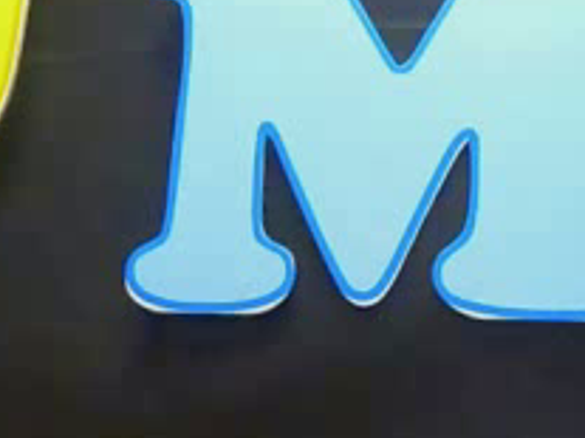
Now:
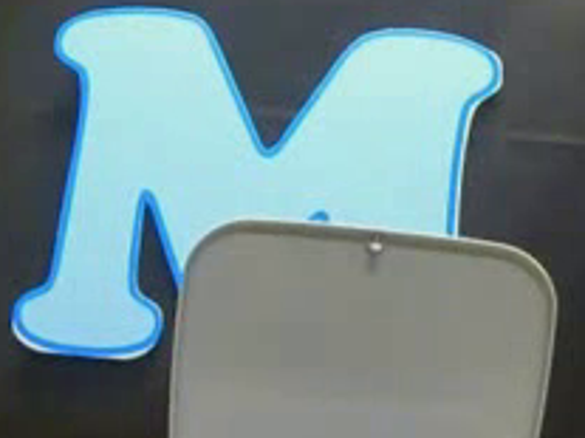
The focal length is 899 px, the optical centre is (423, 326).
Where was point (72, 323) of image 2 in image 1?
[193, 278]
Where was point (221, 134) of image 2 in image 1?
[347, 53]
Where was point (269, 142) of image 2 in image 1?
[402, 57]
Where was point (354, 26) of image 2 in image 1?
out of view
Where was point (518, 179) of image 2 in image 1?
out of view
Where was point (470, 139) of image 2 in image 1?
out of view
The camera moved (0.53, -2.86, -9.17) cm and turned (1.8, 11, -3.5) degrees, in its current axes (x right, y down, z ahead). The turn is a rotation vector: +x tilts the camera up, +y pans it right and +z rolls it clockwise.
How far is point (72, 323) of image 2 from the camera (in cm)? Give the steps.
Same point in image 1: (193, 278)
Lens distortion: too large to triangulate
Depth by eye ≈ 63.5 cm
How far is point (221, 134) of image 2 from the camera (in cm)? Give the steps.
Same point in image 1: (347, 53)
Lens distortion: too large to triangulate
Depth by eye ≈ 63.9 cm
